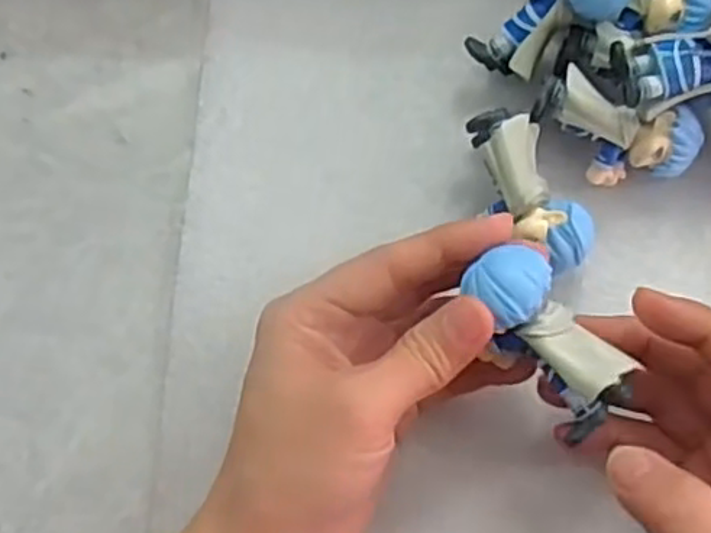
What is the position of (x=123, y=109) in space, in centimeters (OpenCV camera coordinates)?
(-9.4, -6.4, 36.2)

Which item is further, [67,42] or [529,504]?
[67,42]

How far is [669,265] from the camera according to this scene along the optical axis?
0.333 meters

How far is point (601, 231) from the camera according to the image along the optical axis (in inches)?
13.26

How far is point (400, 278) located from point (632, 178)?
12.0cm

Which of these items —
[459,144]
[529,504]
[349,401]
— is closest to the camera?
[349,401]

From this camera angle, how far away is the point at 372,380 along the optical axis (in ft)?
0.832

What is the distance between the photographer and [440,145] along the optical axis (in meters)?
0.346

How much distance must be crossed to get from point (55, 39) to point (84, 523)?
195mm

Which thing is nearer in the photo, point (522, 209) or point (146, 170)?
point (522, 209)

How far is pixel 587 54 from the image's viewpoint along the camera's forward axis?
328mm

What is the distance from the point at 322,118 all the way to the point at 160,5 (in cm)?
8.7

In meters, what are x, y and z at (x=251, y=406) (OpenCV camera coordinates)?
(-0.032, 0.042, 0.269)

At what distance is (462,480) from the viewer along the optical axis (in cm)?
31.5

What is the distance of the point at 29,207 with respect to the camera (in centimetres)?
35.2

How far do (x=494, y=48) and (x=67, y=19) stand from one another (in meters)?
0.179

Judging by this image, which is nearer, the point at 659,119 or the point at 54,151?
the point at 659,119

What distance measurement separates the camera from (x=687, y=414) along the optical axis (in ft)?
0.960

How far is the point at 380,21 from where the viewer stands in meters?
0.363

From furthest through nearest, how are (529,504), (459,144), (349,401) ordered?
(459,144) → (529,504) → (349,401)

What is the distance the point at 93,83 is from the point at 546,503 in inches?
9.54

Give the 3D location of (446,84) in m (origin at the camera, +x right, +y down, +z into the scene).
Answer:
(0.037, -0.073, 0.354)
